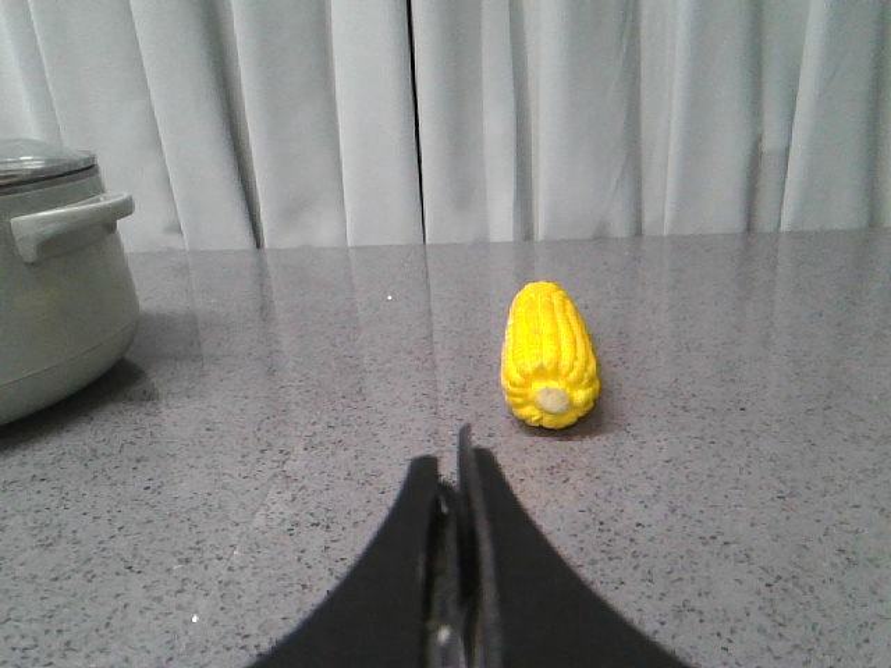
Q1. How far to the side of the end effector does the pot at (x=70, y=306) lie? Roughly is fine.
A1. Left 22 centimeters.

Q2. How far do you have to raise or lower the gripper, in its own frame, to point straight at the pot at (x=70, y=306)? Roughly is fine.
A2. Down 6 centimeters.

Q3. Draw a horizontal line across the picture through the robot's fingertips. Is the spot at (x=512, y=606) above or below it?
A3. Below.

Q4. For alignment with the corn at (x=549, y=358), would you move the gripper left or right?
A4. Right.

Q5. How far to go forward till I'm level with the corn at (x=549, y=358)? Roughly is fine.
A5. ~22 centimeters.

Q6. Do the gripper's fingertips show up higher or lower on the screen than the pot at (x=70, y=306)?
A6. Lower.

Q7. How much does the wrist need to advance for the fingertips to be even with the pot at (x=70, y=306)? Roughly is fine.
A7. ~27 centimeters.

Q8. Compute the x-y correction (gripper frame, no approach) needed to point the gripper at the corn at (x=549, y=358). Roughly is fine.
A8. Right 5 centimeters and down 7 centimeters.

